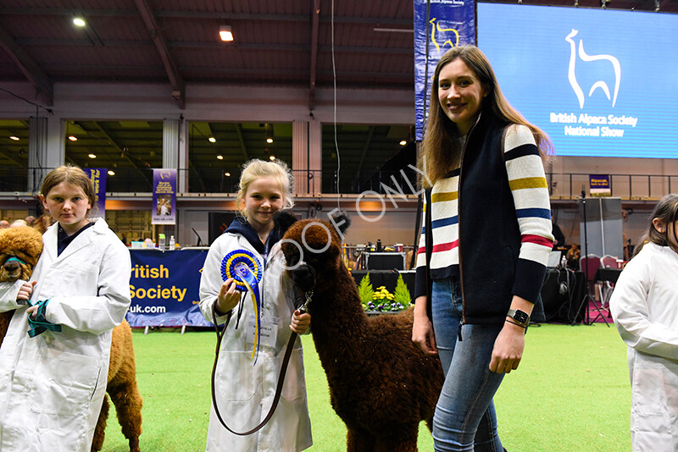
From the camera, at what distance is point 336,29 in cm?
1408

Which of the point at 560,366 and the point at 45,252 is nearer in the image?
the point at 45,252

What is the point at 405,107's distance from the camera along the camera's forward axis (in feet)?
57.3

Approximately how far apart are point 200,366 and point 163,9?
12516 mm

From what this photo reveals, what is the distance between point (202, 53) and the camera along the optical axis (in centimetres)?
1523

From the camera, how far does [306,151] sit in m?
17.3

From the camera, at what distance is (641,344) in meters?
1.73

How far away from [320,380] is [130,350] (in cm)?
203

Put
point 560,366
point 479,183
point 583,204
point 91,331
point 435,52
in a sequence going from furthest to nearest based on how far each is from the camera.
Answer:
point 583,204 > point 435,52 > point 560,366 > point 91,331 > point 479,183

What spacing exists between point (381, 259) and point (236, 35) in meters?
10.6

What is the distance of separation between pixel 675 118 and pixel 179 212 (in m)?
16.2

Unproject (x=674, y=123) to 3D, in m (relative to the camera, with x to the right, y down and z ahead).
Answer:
(5.53, -1.70, 6.96)

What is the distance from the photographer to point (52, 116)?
16562 mm

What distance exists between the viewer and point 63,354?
168 cm

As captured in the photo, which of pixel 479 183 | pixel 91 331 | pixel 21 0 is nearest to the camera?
pixel 479 183

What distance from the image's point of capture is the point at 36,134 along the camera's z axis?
16.5 m

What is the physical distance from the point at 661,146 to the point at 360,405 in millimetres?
7711

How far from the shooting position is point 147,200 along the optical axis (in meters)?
17.2

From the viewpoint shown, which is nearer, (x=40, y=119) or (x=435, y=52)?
(x=435, y=52)

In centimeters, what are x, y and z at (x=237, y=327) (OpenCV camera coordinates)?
(-41, 42, 172)

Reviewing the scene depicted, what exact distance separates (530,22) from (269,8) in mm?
9131

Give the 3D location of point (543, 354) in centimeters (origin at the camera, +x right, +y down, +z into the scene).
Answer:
(249, 156, 513)

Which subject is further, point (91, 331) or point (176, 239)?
point (176, 239)
